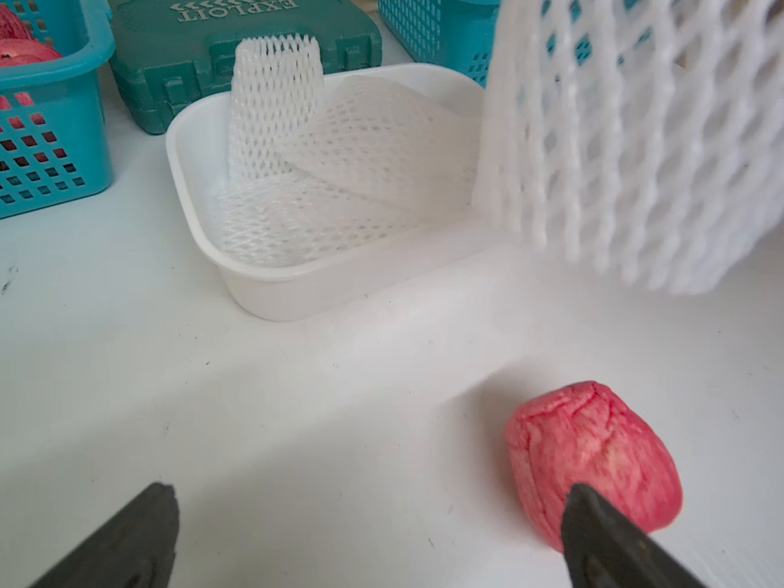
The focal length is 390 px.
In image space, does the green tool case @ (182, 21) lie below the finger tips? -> No.
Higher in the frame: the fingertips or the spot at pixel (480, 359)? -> The spot at pixel (480, 359) is higher in the frame.
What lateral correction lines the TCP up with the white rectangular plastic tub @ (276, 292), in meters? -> About 0.054 m left.
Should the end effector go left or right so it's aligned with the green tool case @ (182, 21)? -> That's left.
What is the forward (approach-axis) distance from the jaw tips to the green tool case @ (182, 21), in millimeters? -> About 354 mm along the axis.
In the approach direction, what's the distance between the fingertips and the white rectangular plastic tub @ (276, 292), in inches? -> 5.3 in more.
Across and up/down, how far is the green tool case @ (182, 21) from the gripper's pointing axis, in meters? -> Move the gripper 0.170 m left and 0.122 m up.
